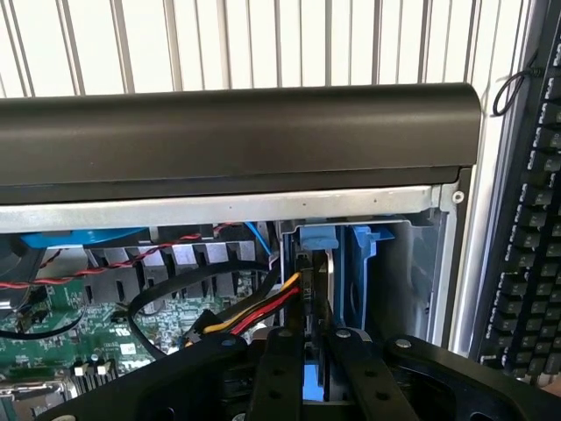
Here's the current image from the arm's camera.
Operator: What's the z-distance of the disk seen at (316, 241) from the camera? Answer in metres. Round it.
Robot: Around 0.15m
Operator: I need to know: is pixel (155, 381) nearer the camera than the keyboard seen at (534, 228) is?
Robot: Yes
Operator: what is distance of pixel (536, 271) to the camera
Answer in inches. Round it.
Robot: Around 12in
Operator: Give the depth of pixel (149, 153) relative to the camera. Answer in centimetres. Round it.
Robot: Around 13cm
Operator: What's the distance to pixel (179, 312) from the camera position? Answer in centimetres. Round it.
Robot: Around 32cm
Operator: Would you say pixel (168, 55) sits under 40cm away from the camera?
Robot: Yes
